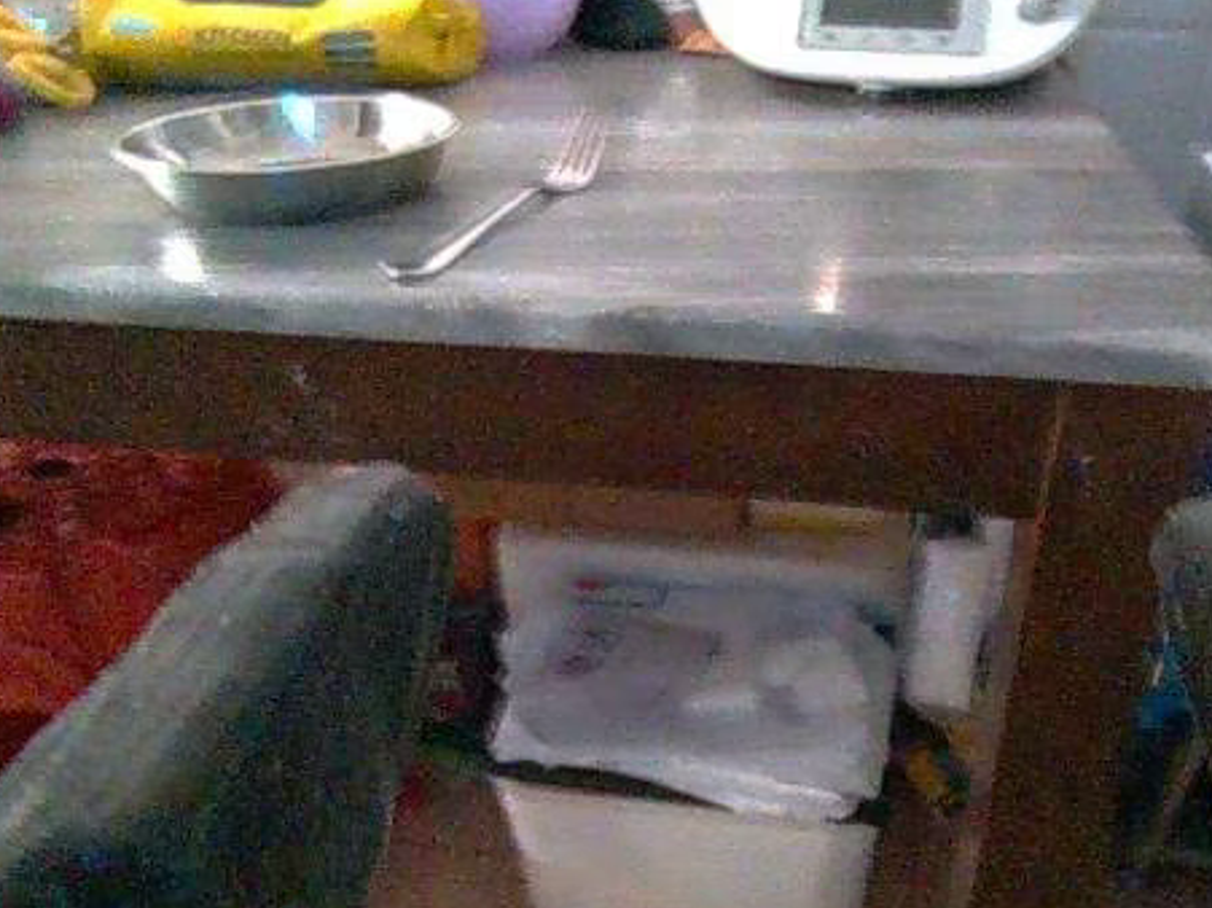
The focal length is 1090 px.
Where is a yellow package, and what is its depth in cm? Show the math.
Location: (216, 30)
Endpoints: (79, 30), (482, 30)
Size in pixels = 482 - 79 = 403 px
Real size ~ 26.0 cm
Depth = focal length * real size / size in pixels = 1090 * 26.0 / 403 = 70.3 cm
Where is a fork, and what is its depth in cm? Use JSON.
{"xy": [568, 173], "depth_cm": 55.7}
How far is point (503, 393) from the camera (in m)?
0.430
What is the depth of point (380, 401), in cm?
44.0
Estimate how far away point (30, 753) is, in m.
0.060
